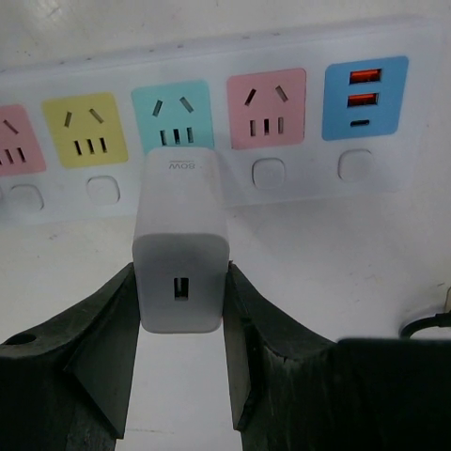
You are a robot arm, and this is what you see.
Suppose the right side of the image were blacked out. Would the power strip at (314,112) be hidden?

yes

If you stood where the camera is, facing the same way, which way, right or left, would you turn your head to look straight at the power strip?

right

